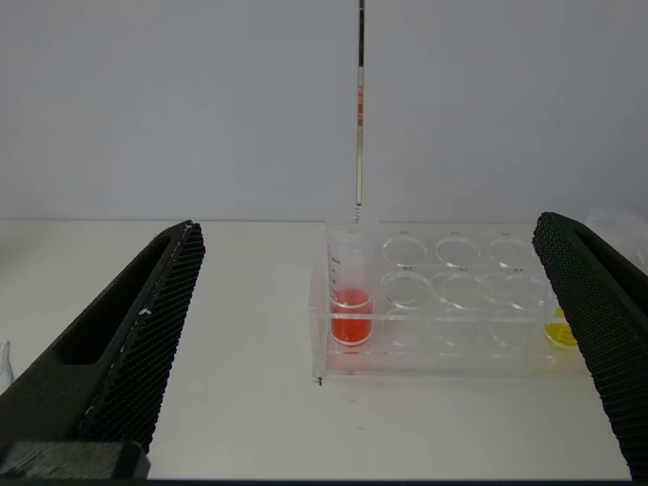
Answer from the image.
Question: How far away from the viewer does the spot at pixel (79, 70) sit?
Answer: 35.6 cm.

Question: For this image, determine the depth of the red-pigment tube.
Answer: 29.0 cm.

Question: Find a yellow-pigment tube. Give the pixel, then the depth in centimetres.
Answer: (558, 332), 28.4 cm

Question: What's the depth of the spot at pixel (176, 61) in this frame?
Answer: 34.5 cm.

